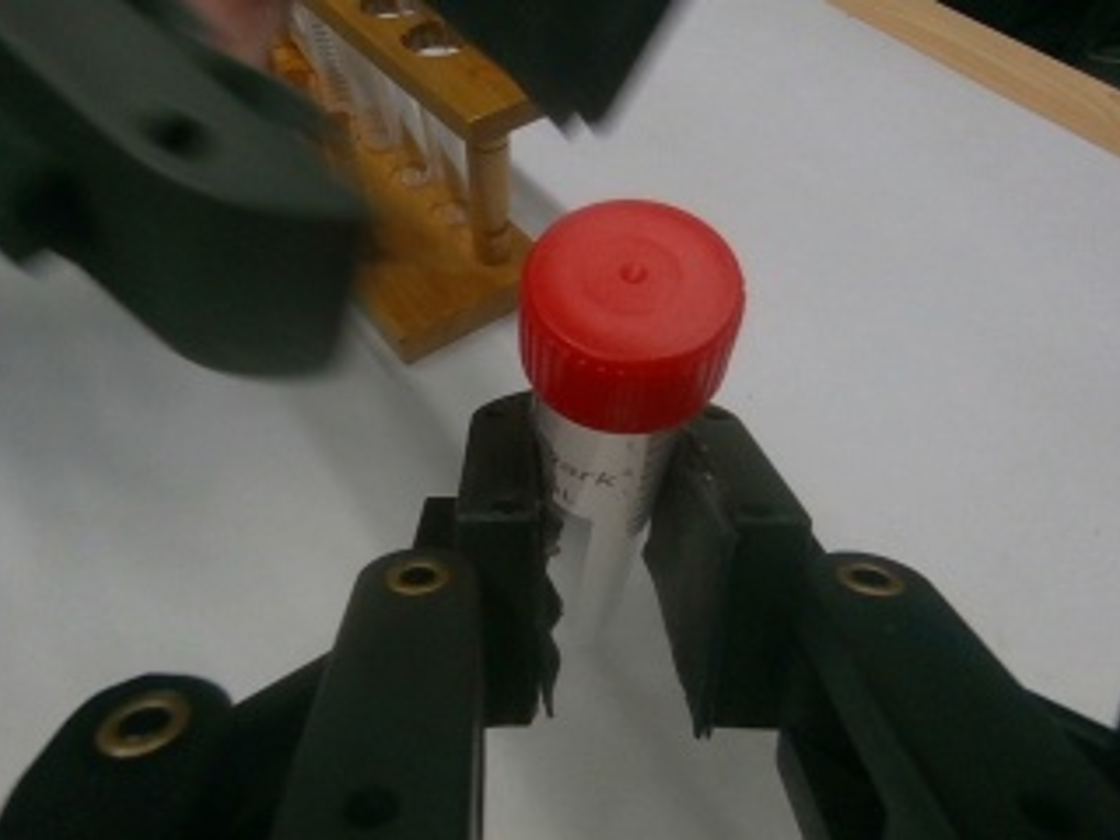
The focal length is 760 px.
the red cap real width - 18 mm
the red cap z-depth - 62 mm
